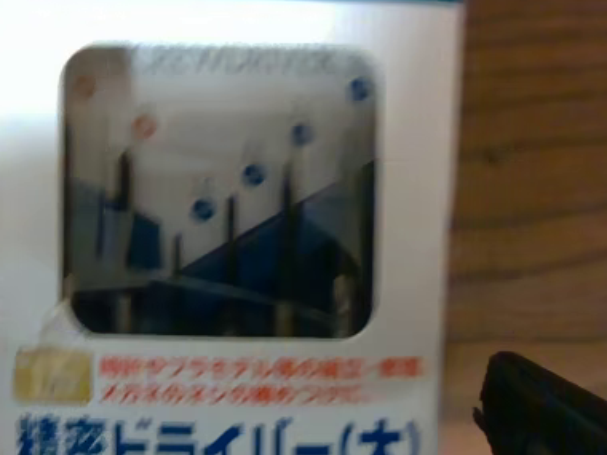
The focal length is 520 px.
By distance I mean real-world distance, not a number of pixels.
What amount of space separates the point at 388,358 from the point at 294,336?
0.049ft

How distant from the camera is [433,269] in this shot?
3.37 inches

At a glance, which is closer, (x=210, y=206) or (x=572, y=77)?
(x=210, y=206)

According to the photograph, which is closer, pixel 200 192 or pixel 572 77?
pixel 200 192

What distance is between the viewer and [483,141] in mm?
110

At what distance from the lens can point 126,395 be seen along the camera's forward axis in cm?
7.7

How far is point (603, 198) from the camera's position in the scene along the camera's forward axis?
0.116 meters

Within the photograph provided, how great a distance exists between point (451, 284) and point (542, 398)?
0.028 meters

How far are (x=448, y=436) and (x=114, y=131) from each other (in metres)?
0.091

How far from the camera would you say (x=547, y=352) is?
4.60 inches

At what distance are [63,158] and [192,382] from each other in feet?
0.131

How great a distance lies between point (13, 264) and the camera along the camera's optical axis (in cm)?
7.4

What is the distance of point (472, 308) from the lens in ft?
0.371

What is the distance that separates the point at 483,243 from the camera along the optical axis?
0.112m

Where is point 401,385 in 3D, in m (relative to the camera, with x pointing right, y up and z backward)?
(0.015, -0.025, -0.085)

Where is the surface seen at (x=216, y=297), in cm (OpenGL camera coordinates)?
(-1.5, -1.2, -8.5)

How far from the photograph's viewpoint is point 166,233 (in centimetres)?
8.6

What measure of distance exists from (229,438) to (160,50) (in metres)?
0.061

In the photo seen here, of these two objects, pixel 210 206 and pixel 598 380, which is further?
pixel 598 380

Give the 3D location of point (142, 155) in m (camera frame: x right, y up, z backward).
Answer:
(-0.027, 0.012, -0.085)
